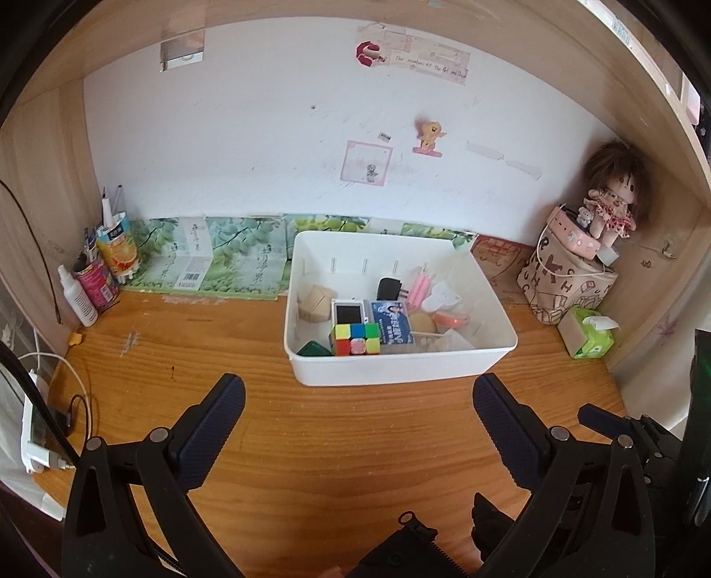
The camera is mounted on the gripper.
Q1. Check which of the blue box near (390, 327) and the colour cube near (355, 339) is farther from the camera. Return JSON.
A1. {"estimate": "blue box"}

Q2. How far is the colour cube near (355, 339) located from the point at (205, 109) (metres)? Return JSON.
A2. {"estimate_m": 0.411}

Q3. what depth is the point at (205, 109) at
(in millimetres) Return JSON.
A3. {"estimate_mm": 297}

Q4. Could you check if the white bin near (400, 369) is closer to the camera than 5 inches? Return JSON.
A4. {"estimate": false}

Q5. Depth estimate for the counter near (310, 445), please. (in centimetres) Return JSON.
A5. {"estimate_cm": 29.1}

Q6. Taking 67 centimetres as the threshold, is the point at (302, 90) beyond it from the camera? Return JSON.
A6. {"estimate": false}

